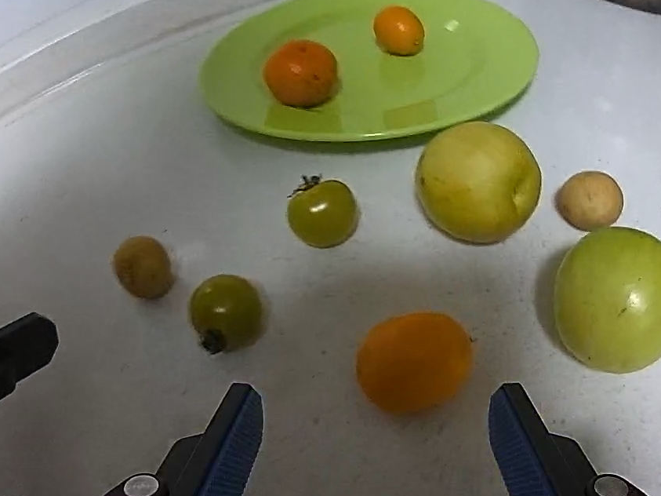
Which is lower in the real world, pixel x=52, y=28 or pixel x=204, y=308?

It's pixel x=204, y=308.

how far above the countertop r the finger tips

The tips are 3.6 centimeters up.

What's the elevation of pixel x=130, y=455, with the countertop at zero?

It's 0.0 centimeters up.

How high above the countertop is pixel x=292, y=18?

Its height is 1.6 centimeters.

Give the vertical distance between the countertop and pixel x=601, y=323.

Its height is 3.4 centimeters.

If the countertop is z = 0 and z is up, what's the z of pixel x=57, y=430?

Its height is 0.0 centimeters.

